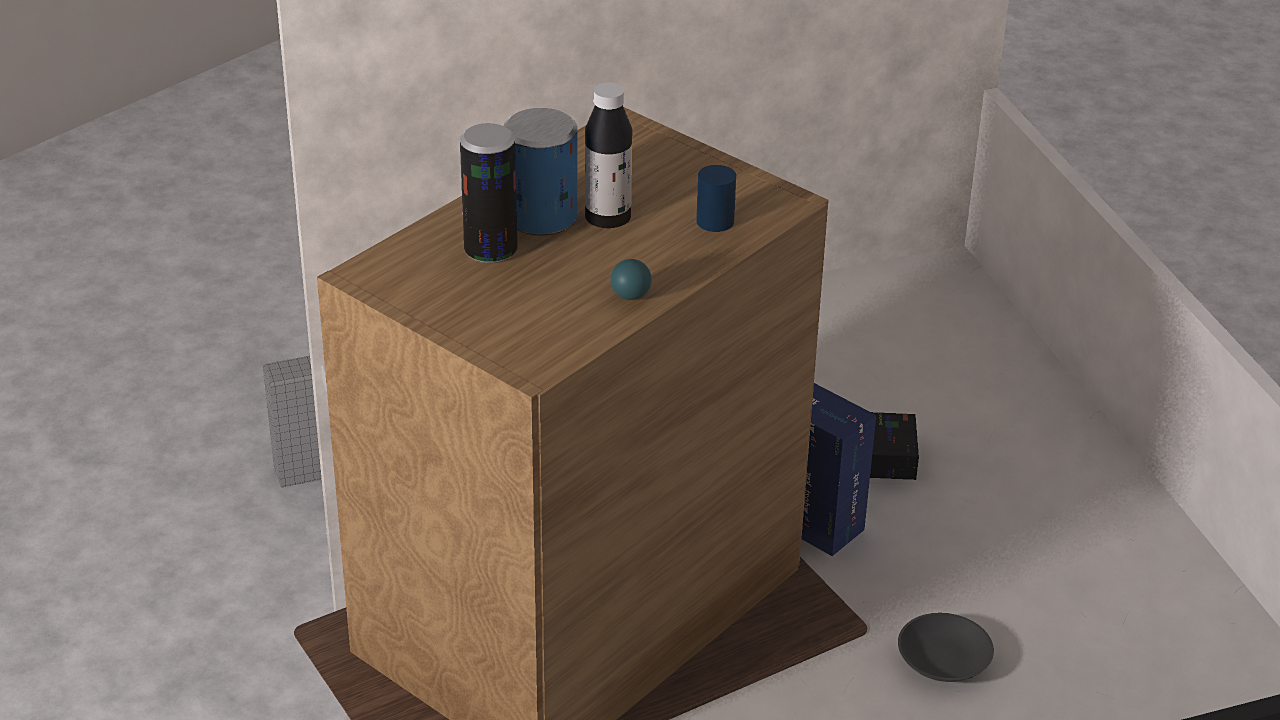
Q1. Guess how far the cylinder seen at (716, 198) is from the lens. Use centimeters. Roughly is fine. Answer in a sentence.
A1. It's 218 cm away.

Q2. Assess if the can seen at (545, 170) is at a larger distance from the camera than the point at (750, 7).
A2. No.

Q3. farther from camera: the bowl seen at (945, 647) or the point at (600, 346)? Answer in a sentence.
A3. The bowl seen at (945, 647) lies farther out.

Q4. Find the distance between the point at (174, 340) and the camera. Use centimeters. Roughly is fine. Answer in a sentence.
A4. It's roughly 425 cm from the lens.

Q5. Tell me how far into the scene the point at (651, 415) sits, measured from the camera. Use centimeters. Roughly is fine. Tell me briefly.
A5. Looks like 215 cm.

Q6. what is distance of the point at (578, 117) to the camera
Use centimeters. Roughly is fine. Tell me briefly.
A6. About 277 cm.

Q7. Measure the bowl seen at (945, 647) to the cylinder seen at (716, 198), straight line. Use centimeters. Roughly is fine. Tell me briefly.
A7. About 62 cm apart.

